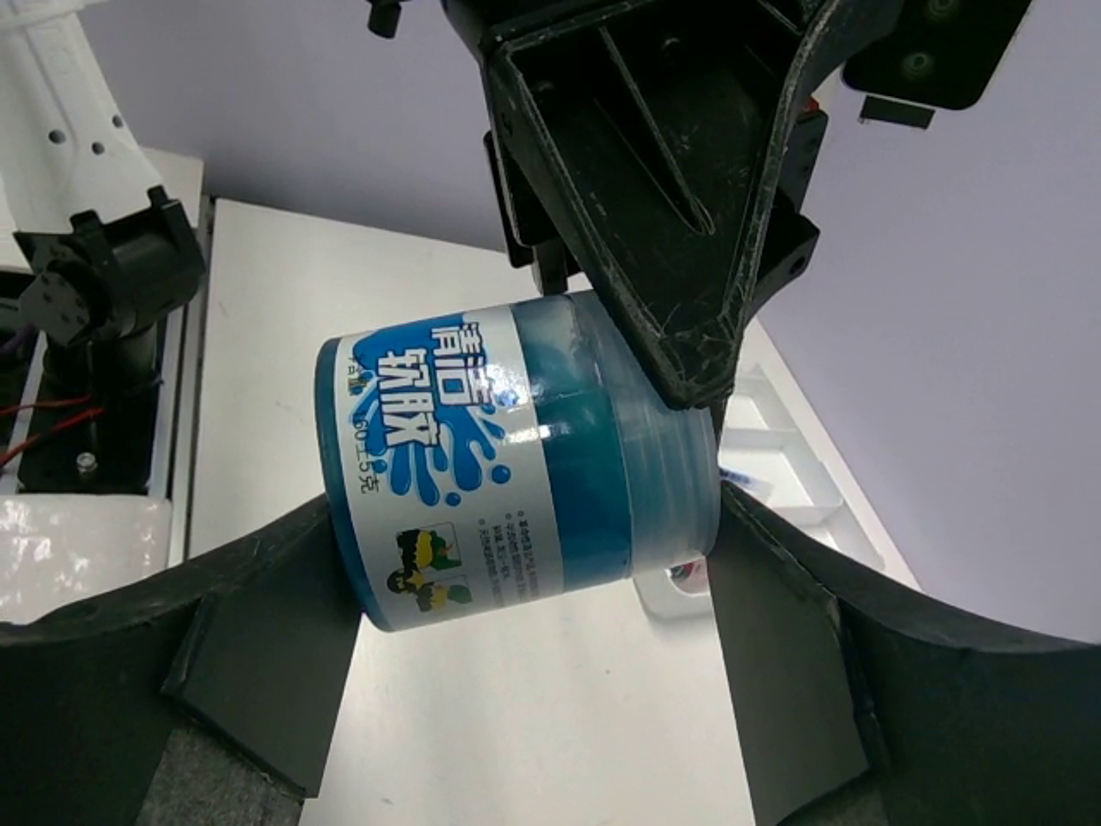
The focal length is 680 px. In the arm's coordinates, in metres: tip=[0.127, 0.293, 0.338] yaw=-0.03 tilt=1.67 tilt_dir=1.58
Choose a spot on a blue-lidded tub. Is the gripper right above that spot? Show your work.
Blue-lidded tub: at (510, 465)
Where the gripper would land: (538, 494)
Error right in the image ~ -0.015 m
Error up in the image ~ -0.019 m, after correcting for the viewing angle (in raw pixels, the point is above the landing spot)
Image right, in the arm's axes = (cos(yaw), sin(yaw)) = (cos(-0.03), sin(-0.03)) = (1.000, -0.030)
Image up, in the arm's axes = (-sin(yaw), cos(yaw)) = (0.030, 1.000)
Move = error right * image right + error up * image up = -0.015 * (1.000, -0.030) + (-0.019) * (0.030, 1.000) = (-0.016, -0.019) m
Target = tip + move = (0.127, 0.293) + (-0.016, -0.019) = (0.111, 0.274) m
Length of the move = sqrt((-0.016)**2 + (-0.019)**2) = 0.025 m
Lined up (within 0.02 m)? 0.025 >= 0.02, so no
